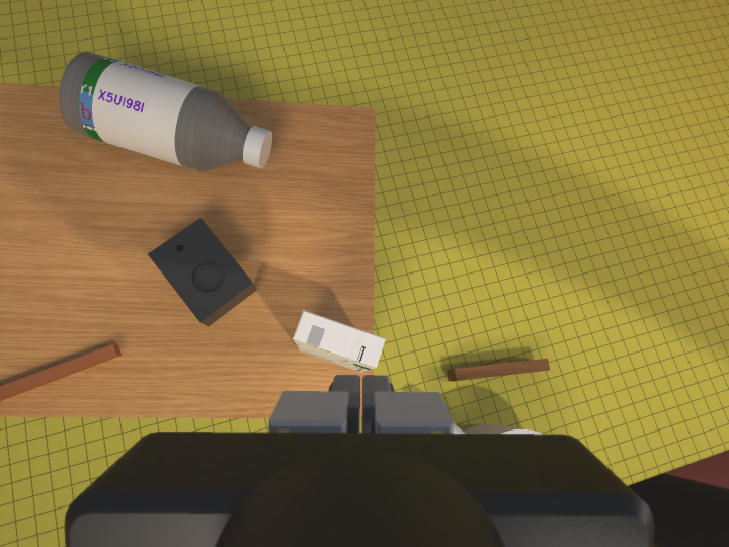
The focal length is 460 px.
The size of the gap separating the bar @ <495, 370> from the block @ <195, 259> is 16.3 cm.
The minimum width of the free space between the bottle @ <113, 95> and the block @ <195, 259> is 3.8 cm.
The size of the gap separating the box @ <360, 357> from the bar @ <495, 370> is 6.4 cm.
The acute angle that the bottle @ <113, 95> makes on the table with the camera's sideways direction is 16 deg.
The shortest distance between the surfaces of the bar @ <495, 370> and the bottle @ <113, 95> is 21.5 cm.
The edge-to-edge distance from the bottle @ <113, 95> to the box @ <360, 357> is 12.9 cm.
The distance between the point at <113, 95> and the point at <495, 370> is 34.2 cm.
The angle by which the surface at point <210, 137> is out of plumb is 45 deg.
